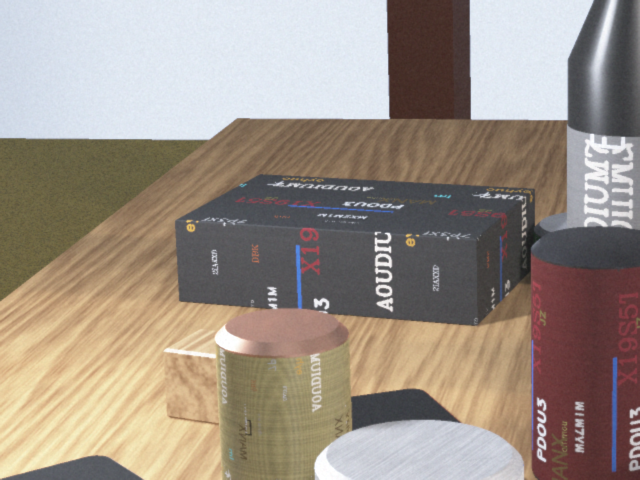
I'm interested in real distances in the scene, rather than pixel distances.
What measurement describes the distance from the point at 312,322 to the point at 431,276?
0.439 meters

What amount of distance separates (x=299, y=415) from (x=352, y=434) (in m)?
0.040

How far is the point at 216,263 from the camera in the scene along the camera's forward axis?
46.88 inches

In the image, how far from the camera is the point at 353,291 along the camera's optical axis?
3.801ft

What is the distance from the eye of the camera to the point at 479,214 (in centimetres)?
118.0

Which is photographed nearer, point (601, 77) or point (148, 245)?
point (601, 77)

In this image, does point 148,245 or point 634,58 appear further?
point 148,245

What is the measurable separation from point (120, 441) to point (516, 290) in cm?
35.7

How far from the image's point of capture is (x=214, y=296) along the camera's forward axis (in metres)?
1.198

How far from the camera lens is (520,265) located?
1.224 m

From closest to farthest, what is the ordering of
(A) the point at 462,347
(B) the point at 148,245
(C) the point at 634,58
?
(C) the point at 634,58
(A) the point at 462,347
(B) the point at 148,245

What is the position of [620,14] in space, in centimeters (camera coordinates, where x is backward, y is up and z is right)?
(-95.1, 12.1, 16.1)

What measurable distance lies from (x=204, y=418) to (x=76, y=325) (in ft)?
0.702

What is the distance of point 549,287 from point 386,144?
0.867 metres

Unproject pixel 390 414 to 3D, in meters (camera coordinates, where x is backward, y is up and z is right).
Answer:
(-0.959, -0.094, 0.038)

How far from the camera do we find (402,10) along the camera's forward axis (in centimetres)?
349.0

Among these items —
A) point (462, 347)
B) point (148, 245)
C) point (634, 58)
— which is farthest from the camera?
point (148, 245)

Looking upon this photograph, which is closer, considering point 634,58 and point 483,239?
point 634,58

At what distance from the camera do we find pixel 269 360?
67.7 centimetres

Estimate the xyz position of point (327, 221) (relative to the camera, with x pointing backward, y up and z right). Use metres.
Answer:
(-1.176, 0.012, 0.005)

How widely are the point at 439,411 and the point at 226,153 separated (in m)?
0.758

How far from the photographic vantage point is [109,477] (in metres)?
0.886

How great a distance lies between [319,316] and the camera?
710 millimetres
